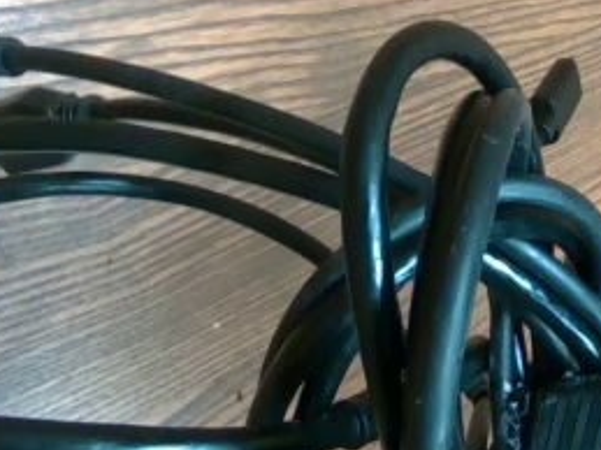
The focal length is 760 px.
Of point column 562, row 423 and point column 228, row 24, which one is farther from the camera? point column 228, row 24
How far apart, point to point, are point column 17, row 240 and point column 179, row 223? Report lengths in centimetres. approximately 5.9 cm
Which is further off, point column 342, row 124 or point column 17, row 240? point column 342, row 124
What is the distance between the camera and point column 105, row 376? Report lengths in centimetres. approximately 30.3 cm
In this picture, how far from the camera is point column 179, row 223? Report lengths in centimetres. approximately 31.6 cm
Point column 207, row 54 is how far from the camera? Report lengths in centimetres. approximately 31.9 cm
